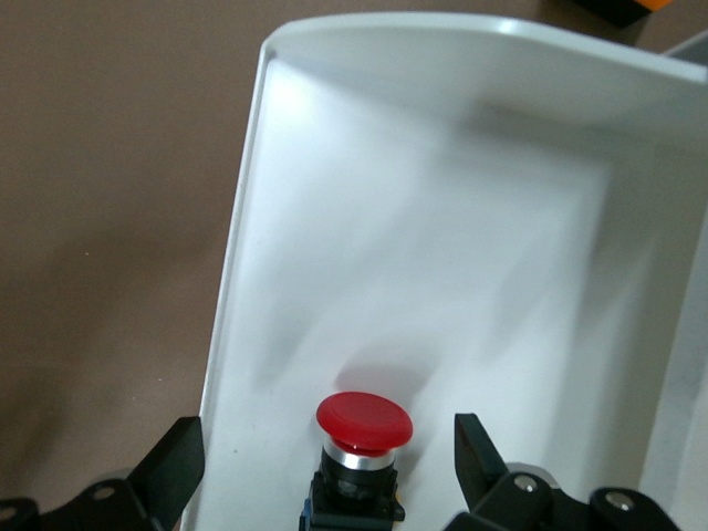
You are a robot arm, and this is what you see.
- the button at x=364, y=420 ahead of fingertips along the gripper's pointing direction: 0.2 inches
- lateral correction for the button at x=364, y=420: right
